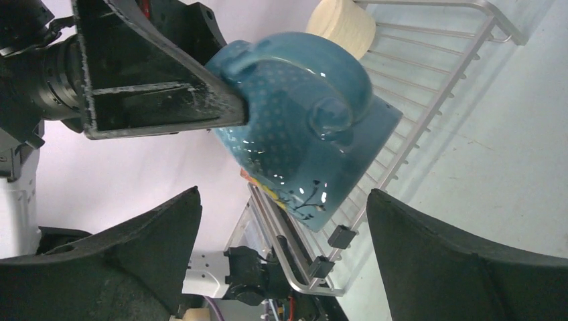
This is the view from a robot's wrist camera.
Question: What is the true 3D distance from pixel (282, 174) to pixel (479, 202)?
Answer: Approx. 290 mm.

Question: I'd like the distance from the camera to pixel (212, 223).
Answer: Approx. 834 mm.

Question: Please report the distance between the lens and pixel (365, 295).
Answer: Approx. 421 mm.

